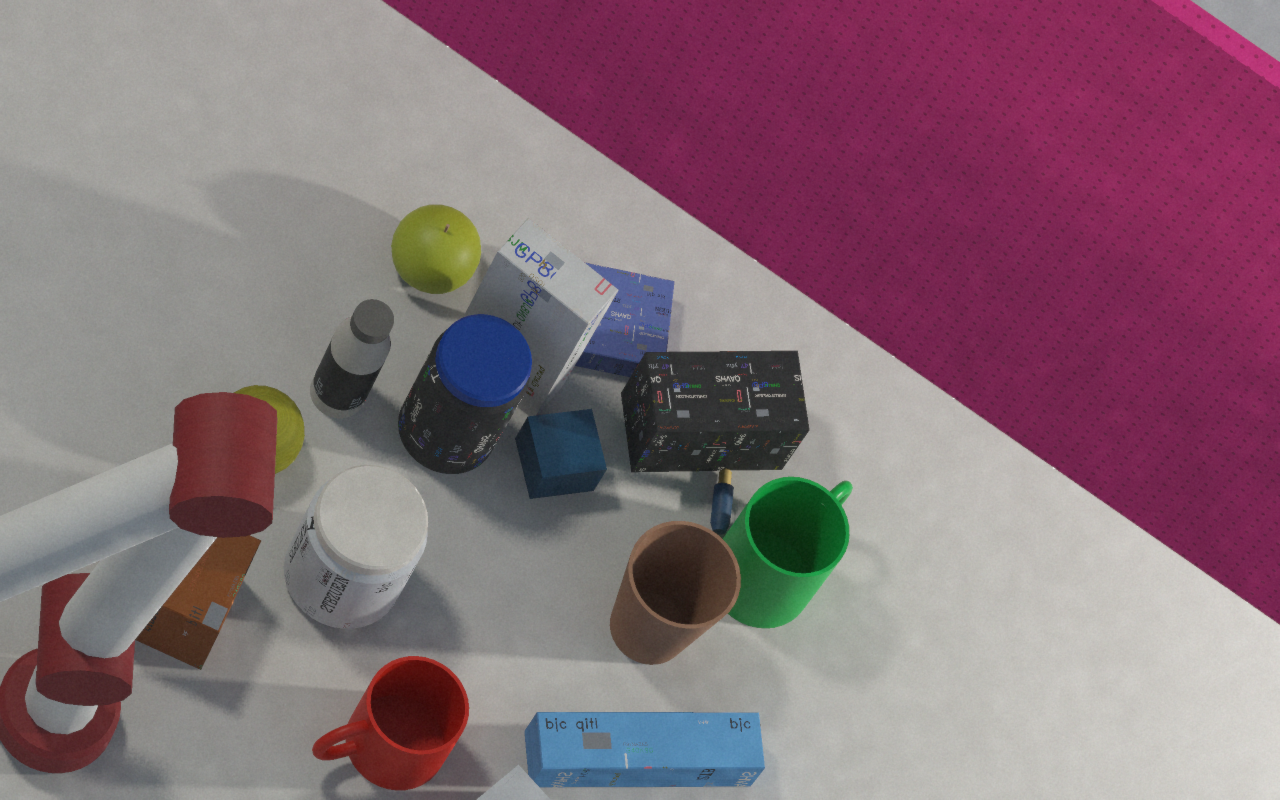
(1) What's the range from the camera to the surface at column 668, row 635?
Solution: 12.4ft, roughly.
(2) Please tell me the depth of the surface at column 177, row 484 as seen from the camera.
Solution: It's roughly 10.8ft from the lens.
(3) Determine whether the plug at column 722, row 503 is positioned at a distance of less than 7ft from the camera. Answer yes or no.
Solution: No.
